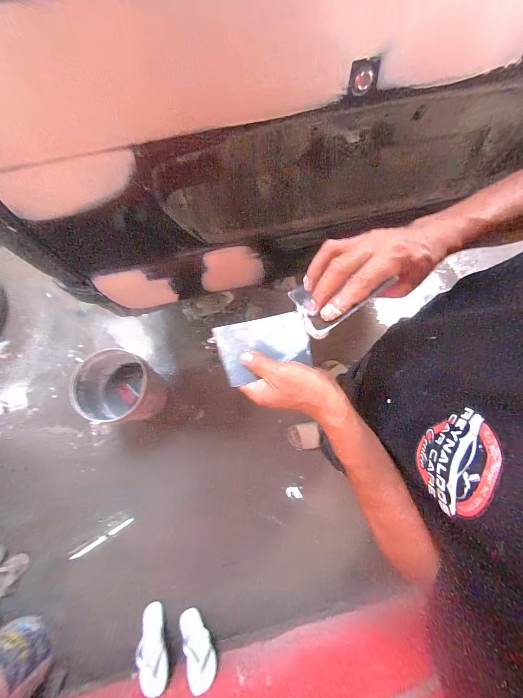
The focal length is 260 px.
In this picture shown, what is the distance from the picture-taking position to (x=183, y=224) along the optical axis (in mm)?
613

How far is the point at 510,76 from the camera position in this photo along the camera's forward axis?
482 millimetres

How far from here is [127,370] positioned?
48.66 inches

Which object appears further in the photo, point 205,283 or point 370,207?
point 205,283

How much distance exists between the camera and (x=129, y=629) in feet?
3.836

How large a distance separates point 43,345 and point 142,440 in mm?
794

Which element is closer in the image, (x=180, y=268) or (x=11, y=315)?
(x=180, y=268)

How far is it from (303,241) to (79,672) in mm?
1764

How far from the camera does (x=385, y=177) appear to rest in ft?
2.069

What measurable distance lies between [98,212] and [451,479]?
696 millimetres

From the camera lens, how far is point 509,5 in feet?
1.323

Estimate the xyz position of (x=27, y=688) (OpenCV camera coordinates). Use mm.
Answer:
(-782, 1135, 884)

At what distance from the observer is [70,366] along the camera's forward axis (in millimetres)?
1424

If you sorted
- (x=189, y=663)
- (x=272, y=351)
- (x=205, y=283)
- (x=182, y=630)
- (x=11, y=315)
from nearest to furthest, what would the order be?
(x=272, y=351) → (x=205, y=283) → (x=189, y=663) → (x=182, y=630) → (x=11, y=315)

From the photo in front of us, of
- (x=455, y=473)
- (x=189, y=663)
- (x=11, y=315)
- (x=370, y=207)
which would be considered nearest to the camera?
(x=455, y=473)

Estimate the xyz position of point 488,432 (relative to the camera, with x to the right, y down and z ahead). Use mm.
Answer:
(163, 60, 190)

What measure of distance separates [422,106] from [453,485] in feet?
2.138

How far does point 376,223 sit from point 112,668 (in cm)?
186.7

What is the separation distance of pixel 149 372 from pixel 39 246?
32.09 inches

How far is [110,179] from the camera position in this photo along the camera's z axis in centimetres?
48.4

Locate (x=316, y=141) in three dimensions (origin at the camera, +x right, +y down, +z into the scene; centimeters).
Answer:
(10.7, -40.1, 51.2)

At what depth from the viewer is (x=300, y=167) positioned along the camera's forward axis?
55.8 cm
